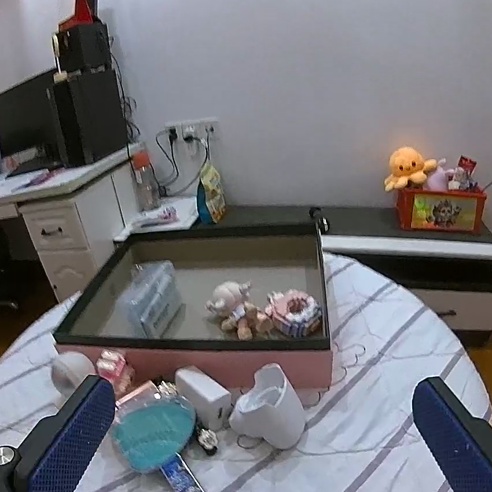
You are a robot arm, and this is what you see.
In the wrist camera image, does the pink round toy need to be moved right or left to be at the teal paddle?
Options: left | right
Answer: left
On the screen, which way vertically is the orange plush from the pink round toy? Up or down?
Options: up | down
Answer: up
The white cup doesn't move. Which way, right or left, does the orange plush need to travel in the image to reach it?
Options: left | right
Answer: left
